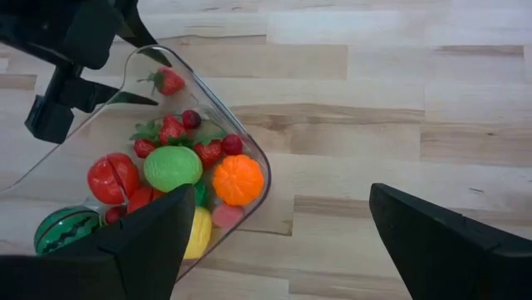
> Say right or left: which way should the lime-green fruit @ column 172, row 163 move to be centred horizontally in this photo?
Right.
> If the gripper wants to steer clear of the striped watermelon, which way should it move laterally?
Right.
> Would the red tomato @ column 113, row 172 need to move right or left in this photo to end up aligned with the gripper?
Right.
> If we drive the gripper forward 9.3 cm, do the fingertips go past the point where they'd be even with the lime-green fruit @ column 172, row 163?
No.
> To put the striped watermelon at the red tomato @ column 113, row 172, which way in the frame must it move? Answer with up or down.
Up.
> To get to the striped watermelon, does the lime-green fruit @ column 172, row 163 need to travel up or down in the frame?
Down.
